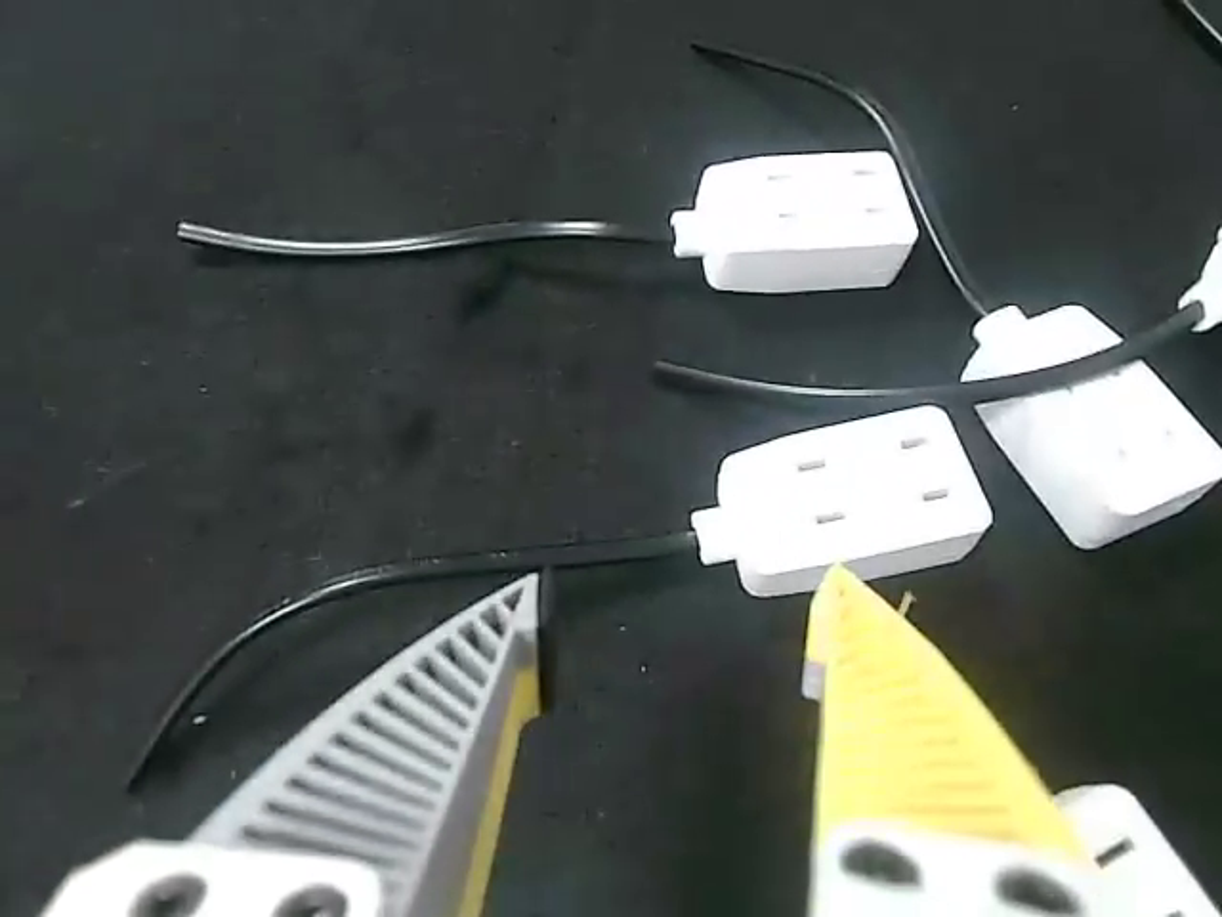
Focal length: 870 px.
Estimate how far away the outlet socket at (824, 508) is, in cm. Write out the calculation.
Physical span ≈ 5.7 cm
Endpoints: (698, 536), (976, 475)
Span in the image = √((976 - 698)² + (536 - 475)²) = 285 px
Distance from the camera = focal length × physical span / span in the image = 870 × 5.7 / 285 = 17.4 cm
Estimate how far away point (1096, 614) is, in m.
0.183
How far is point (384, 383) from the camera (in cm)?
21.3
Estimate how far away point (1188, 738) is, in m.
0.171
